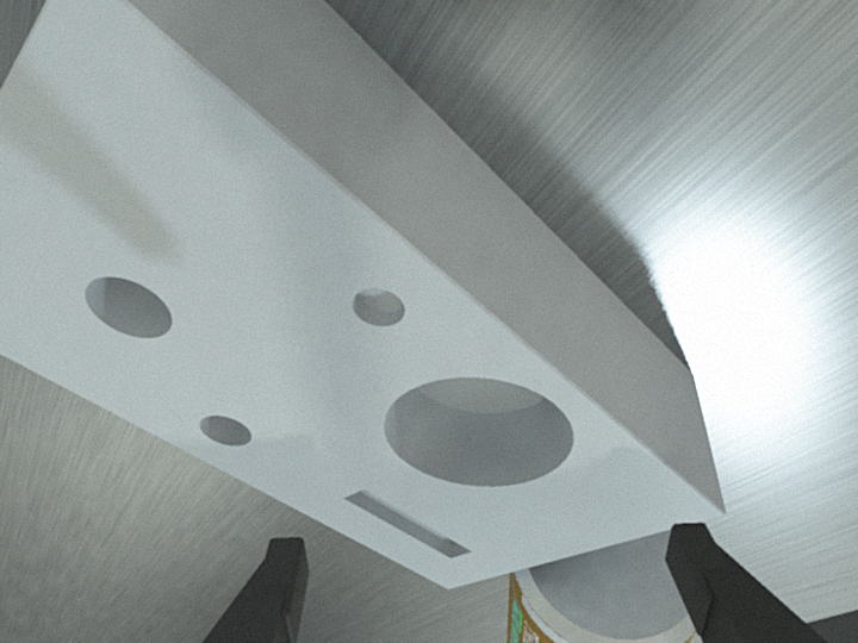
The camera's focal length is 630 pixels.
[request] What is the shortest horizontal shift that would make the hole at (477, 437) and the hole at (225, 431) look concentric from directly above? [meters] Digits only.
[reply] 0.064
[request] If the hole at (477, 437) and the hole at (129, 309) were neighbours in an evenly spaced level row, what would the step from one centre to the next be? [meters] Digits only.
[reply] 0.082
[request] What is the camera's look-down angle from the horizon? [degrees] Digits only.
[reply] 44
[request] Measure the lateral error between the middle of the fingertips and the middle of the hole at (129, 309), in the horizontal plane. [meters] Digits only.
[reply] 0.081
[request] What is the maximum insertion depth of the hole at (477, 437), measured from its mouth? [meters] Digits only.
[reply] 0.024
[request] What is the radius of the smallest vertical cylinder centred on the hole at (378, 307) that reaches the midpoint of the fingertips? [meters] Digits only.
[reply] 0.039
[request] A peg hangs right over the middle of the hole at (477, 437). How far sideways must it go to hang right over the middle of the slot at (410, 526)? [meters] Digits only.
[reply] 0.052
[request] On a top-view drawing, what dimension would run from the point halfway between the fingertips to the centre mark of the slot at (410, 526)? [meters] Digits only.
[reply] 0.063
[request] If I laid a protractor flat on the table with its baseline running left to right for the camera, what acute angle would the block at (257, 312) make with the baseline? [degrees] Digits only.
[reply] 45
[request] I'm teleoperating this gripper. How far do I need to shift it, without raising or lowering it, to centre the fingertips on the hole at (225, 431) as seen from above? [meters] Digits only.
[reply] 0.069
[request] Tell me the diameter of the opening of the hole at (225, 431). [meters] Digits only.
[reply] 0.013
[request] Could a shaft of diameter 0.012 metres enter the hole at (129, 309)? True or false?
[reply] True.
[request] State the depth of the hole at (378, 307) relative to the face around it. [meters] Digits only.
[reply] 0.004
